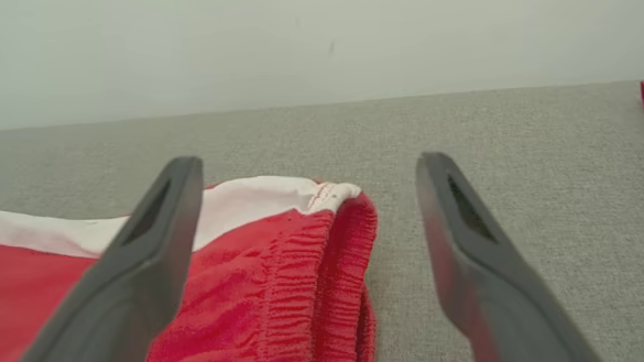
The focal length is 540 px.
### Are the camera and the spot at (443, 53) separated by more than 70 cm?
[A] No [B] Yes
A

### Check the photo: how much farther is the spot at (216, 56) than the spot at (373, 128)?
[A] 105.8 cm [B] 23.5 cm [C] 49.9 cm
B

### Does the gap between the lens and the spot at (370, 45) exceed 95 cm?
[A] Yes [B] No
B

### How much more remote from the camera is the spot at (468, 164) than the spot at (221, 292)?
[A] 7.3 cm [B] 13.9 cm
B

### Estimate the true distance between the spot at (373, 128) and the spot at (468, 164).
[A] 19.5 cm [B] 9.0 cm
B

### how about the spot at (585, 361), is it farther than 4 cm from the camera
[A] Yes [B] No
A

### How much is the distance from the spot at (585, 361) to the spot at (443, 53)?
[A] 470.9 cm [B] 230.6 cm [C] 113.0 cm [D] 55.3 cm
D

